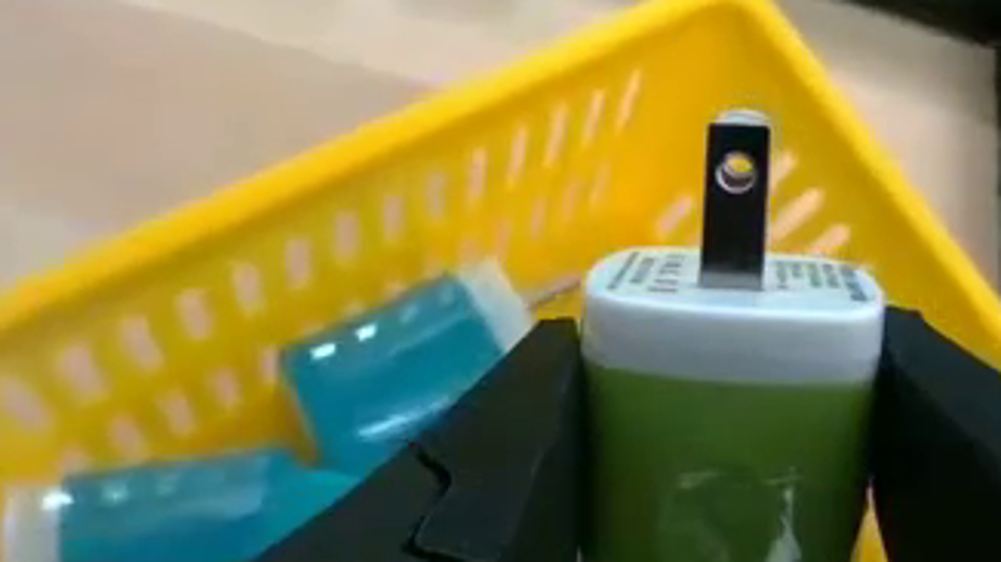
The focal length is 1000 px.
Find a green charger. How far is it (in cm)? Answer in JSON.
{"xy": [726, 462], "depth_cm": 8.9}
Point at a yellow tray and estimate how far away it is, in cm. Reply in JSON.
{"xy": [164, 394], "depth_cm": 12.7}
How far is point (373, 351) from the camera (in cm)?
13.7
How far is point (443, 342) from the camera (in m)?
0.140
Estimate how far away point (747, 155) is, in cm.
9.4
